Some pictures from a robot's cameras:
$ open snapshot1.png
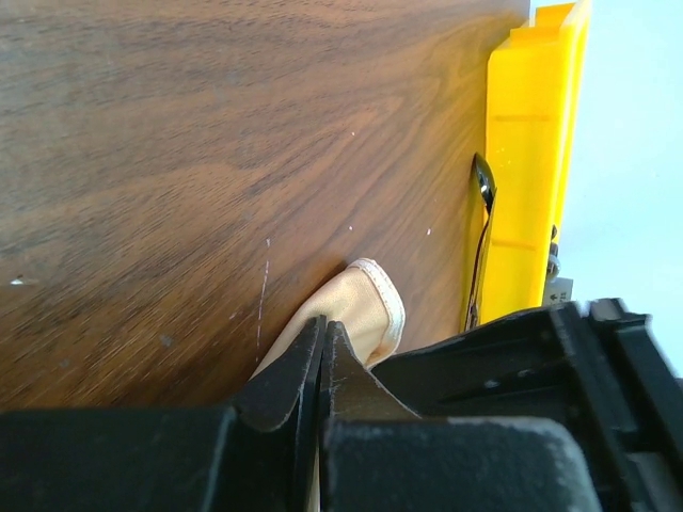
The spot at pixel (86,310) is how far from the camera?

~8 centimetres.

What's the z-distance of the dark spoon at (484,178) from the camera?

~34 centimetres.

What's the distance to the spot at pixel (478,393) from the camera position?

~16 centimetres.

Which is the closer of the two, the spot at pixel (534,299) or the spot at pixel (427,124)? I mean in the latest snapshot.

The spot at pixel (427,124).

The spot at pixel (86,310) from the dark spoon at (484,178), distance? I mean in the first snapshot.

~32 centimetres.

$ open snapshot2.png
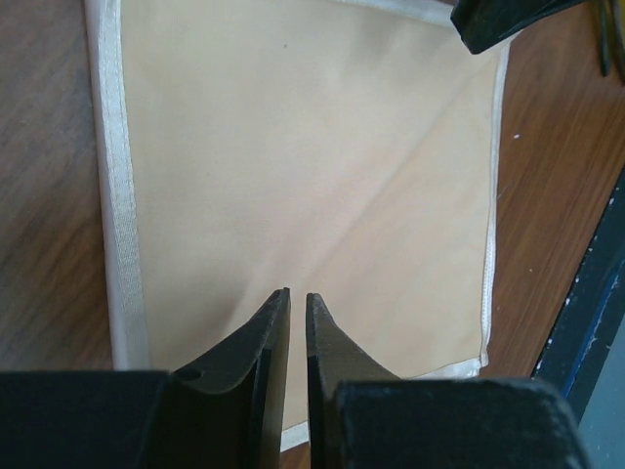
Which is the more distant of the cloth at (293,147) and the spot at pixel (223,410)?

The cloth at (293,147).

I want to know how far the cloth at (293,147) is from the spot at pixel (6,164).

~11 centimetres.

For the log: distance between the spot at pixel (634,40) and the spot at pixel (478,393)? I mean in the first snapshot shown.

~54 centimetres.

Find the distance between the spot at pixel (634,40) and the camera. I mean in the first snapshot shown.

~49 centimetres.

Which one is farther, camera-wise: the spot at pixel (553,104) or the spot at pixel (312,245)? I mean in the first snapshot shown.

The spot at pixel (553,104).

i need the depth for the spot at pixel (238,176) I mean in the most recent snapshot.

~17 centimetres.

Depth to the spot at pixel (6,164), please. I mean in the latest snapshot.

~13 centimetres.

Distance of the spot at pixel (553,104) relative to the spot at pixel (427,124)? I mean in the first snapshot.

~15 centimetres.

